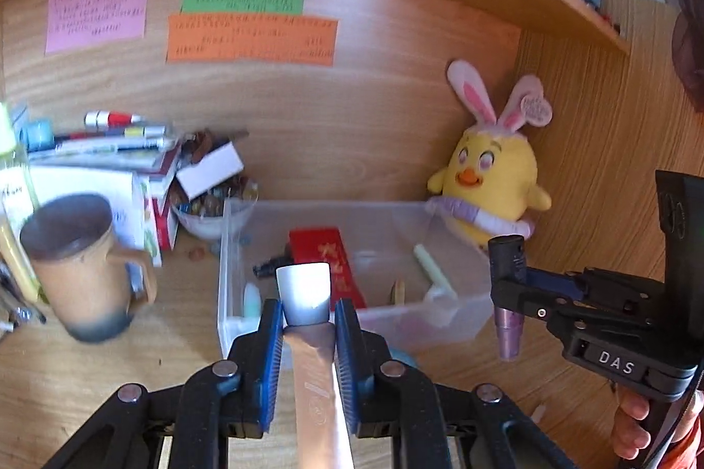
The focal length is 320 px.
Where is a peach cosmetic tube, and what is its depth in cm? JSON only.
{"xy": [329, 427], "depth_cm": 10.1}
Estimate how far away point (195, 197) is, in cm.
34.5
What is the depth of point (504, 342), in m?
0.176
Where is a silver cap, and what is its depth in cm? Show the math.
Location: (304, 293)
Edge pixels: (302, 263), (307, 325)
Size in pixels = √((307 - 302)² + (325 - 263)²) = 62 px
Physical size ≈ 2.4 cm
Distance = focal length · physical size / size in pixels = 320 · 2.4 / 62 = 12.4 cm
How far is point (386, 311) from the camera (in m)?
0.219
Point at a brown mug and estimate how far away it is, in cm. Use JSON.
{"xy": [79, 267], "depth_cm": 18.8}
